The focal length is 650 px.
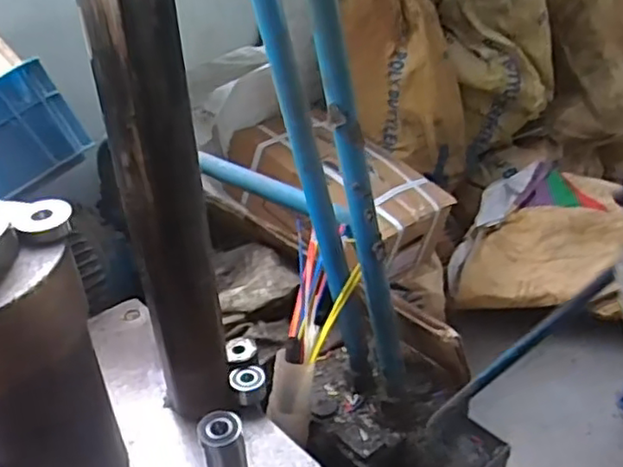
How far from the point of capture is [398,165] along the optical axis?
1.250 metres

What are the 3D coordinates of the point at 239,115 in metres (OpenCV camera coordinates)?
(-0.132, -0.214, 1.200)

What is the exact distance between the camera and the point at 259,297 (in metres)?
0.858

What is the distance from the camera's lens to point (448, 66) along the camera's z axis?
4.402 ft

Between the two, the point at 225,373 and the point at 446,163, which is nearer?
the point at 225,373

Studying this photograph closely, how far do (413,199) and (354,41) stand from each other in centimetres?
38.3

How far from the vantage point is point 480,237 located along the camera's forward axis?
4.739 feet

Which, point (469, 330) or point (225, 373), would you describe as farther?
point (469, 330)

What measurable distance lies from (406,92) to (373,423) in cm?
78.8

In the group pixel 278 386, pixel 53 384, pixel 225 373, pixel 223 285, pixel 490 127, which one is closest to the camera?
pixel 53 384

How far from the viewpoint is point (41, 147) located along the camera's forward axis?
2.416 ft

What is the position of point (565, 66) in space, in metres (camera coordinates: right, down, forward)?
(0.583, -0.383, 1.550)

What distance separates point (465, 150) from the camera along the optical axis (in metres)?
1.470

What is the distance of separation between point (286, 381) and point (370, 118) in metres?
0.797

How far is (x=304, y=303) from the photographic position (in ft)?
2.349

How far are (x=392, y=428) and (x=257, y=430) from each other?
18.5cm

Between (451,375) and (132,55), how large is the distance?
1.835 feet

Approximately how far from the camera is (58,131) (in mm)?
746

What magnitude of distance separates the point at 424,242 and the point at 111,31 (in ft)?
2.827

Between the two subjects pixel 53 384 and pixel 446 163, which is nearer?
pixel 53 384

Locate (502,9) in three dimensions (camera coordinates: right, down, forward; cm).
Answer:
(39.9, -46.6, 141.3)

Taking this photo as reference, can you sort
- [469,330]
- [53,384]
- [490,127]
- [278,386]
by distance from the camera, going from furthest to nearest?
[490,127], [469,330], [278,386], [53,384]

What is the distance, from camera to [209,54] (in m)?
1.158
